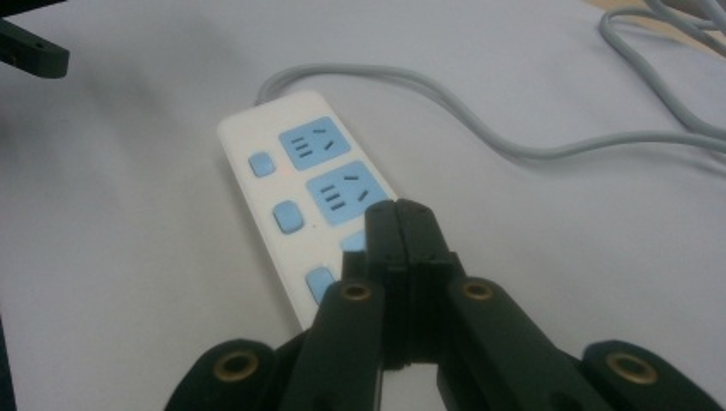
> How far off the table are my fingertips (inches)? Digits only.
3.6
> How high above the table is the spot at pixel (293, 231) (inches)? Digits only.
1.2
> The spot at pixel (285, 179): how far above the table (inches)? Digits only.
1.1
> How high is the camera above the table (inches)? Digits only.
7.4
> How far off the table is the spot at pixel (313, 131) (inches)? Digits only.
1.1
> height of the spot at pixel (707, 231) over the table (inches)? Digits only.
0.0
